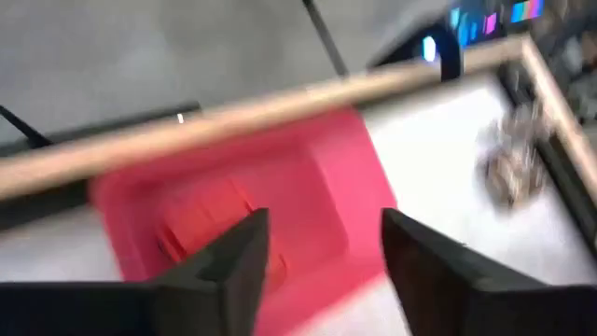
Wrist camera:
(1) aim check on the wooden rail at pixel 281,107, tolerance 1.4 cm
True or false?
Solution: False
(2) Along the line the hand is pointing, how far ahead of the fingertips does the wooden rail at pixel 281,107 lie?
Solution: 18.5 cm
